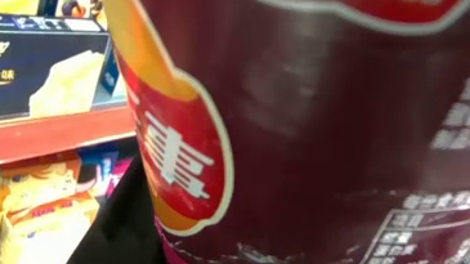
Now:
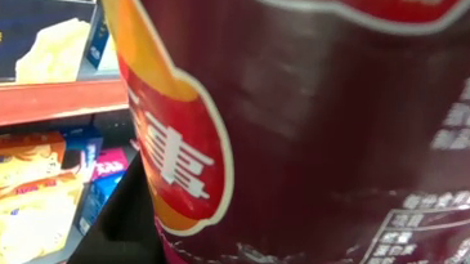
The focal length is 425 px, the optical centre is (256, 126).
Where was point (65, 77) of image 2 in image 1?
[79, 108]
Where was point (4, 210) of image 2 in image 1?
[21, 234]
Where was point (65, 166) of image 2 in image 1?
[80, 181]
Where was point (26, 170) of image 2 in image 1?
[42, 189]
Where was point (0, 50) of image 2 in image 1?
[13, 88]
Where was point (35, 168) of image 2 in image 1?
[51, 185]
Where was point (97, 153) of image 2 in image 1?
[112, 166]
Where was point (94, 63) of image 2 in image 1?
[108, 90]
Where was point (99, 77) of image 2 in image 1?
[114, 105]
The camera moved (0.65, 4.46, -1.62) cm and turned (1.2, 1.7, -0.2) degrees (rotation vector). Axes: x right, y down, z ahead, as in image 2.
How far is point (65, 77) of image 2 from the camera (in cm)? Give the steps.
In image 1: (79, 108)
Lens distortion: small
Without the rotation = (79, 108) rotated by (-1.2, -1.7, 0.2) degrees = (64, 116)
Parallax in y = 116 - 77 = 39 px
Pixels from centre = 116 - 126 = -10 px
Depth = (focal length * move down - pixels from centre * move ahead) / parallax = (425 * 4.46 - (-10) * (-1.62)) / 39 = (1895.5 - 16.2) / 39 = 1879.3 / 39 = 48.2 cm
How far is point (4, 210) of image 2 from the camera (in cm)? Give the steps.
In image 1: (21, 234)
Lens distortion: small
Without the rotation = (21, 234) rotated by (-1.2, -1.7, 0.2) degrees = (2, 245)
Parallax in y = 245 - 210 = 35 px
Pixels from centre = 245 - 126 = 119 px
Depth = (focal length * move down - pixels from centre * move ahead) / parallax = (425 * 4.46 - 119 * (-1.62)) / 35 = (1895.5 - (-192.78)) / 35 = 2088.28 / 35 = 59.7 cm
